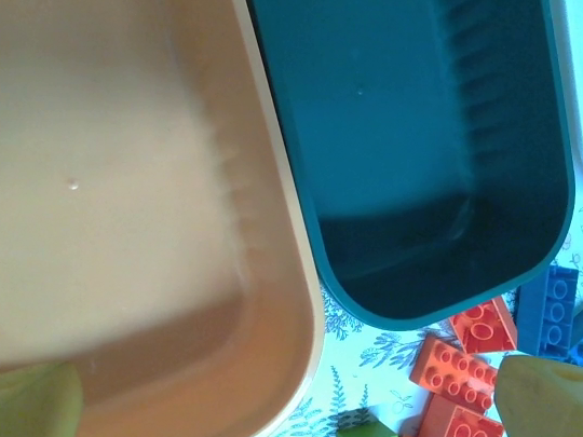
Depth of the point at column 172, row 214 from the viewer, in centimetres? roughly 21.1 cm
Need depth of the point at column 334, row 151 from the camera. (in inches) roughly 9.7 in
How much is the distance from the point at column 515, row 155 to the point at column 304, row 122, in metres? roughly 0.129 m
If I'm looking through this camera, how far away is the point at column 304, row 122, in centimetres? roughly 24.0 cm
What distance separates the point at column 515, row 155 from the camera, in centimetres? roughly 25.6 cm
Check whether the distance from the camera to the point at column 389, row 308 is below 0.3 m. yes
